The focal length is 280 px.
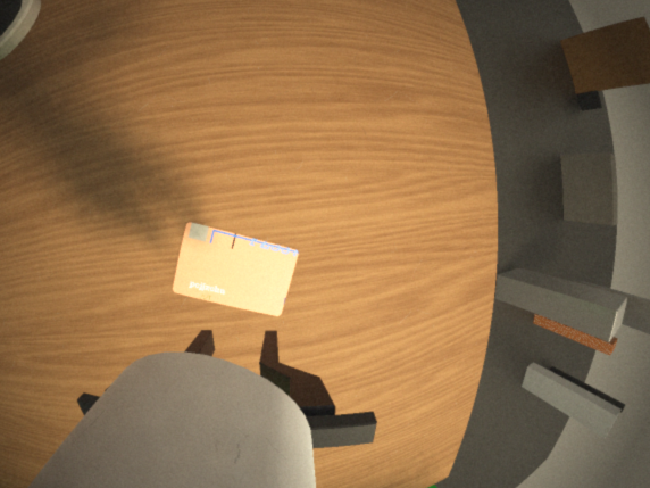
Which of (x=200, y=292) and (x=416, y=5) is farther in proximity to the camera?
(x=416, y=5)

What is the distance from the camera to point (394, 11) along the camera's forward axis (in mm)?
215

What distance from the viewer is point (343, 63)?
8.07 inches

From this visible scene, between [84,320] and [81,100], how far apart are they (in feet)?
0.589

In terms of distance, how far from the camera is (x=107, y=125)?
15.2 centimetres

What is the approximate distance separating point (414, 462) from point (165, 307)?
38.2 cm

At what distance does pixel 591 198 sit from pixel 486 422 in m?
1.808

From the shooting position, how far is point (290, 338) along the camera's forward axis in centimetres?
21.7

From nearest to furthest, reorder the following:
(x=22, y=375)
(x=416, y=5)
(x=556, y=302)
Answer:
(x=22, y=375), (x=416, y=5), (x=556, y=302)

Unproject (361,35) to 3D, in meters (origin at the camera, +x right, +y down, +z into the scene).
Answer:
(0.038, -0.191, 0.207)

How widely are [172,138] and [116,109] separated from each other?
2.21 inches

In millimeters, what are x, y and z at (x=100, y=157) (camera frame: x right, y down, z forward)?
(-165, -68, 154)

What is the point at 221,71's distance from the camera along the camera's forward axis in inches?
6.91

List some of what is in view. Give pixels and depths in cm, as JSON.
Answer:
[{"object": "card", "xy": [234, 270], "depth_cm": 19.6}]

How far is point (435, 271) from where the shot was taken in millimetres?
256

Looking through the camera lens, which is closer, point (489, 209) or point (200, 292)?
point (200, 292)

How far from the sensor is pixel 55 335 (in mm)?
149

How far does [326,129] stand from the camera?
207mm
